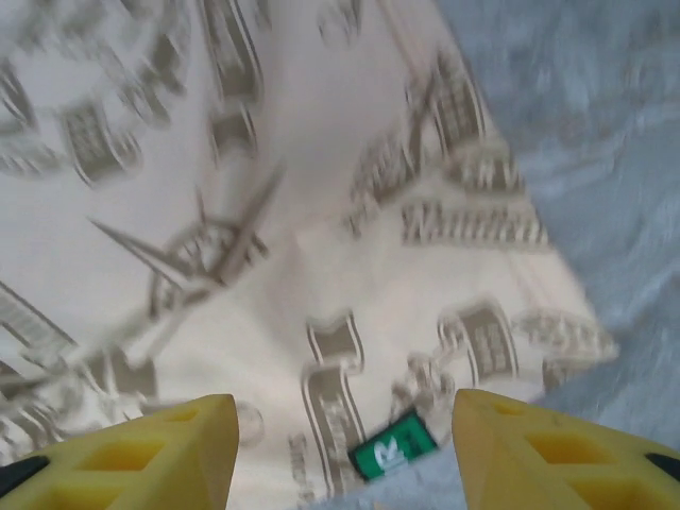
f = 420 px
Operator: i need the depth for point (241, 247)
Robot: approx. 17.3cm
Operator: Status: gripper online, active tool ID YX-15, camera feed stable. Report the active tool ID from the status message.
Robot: The active tool ID is YX-15.
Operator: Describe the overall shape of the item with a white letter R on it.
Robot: Roughly rectangular.
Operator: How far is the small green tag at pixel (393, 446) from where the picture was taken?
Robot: approx. 18.0cm
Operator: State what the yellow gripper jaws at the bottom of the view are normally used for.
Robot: They are used for grasping and holding objects.
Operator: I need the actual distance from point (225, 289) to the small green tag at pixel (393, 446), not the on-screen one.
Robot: approx. 10.0cm
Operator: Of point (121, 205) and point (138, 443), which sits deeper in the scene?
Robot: point (121, 205)
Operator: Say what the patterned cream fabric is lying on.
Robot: The patterned cream fabric is lying on a mottled blue-grey surface.
